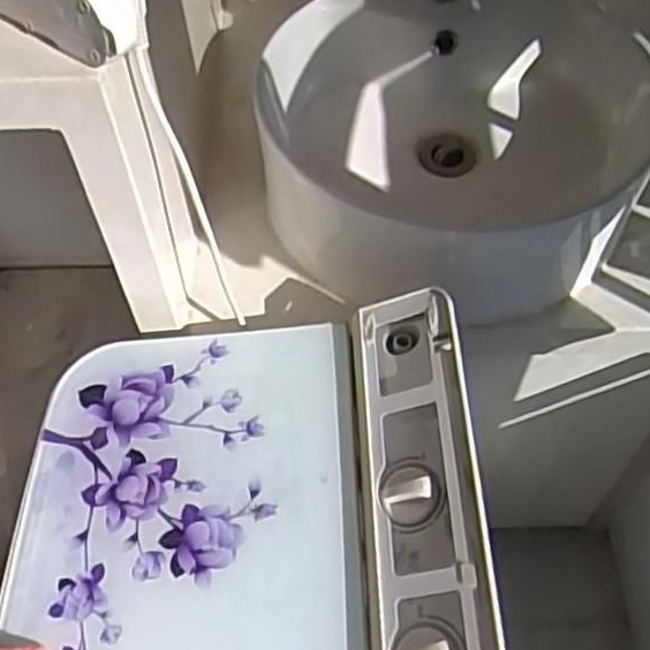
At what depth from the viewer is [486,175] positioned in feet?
2.661

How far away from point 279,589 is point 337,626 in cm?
5.1

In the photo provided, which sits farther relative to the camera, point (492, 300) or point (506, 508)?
point (506, 508)

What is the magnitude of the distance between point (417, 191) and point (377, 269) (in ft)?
0.411

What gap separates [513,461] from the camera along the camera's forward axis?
3.303ft

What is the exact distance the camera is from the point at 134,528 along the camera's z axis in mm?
612

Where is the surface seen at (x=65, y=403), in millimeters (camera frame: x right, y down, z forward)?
(-229, 70, 683)

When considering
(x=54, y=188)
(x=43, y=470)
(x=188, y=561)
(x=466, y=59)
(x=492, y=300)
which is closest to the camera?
(x=188, y=561)

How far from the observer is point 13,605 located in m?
0.588

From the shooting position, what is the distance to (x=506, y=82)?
0.853 meters

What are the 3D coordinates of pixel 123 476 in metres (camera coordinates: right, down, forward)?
(-0.166, 0.125, 0.637)

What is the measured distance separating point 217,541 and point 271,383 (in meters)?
0.140

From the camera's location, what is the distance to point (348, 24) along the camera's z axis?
831mm

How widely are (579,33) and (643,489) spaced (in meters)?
0.681

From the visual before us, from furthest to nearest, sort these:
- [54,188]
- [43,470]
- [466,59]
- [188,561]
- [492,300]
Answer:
[54,188]
[466,59]
[492,300]
[43,470]
[188,561]

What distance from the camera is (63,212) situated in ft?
4.694

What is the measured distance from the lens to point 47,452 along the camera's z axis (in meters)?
0.660

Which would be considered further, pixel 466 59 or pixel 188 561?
pixel 466 59

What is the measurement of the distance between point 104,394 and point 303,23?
0.437 m

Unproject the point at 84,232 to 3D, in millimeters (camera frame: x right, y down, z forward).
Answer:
(-464, -179, 1496)

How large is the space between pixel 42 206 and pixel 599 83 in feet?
3.361

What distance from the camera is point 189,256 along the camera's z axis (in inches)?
32.76

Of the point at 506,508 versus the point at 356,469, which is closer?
the point at 356,469
